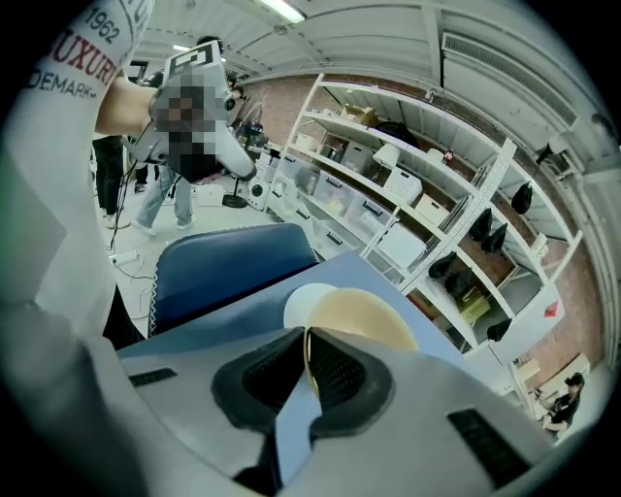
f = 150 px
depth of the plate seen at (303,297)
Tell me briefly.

Close to 0.213 m.

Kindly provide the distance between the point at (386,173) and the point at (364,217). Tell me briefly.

approx 0.641 m

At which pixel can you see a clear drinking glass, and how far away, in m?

I don't see a clear drinking glass.

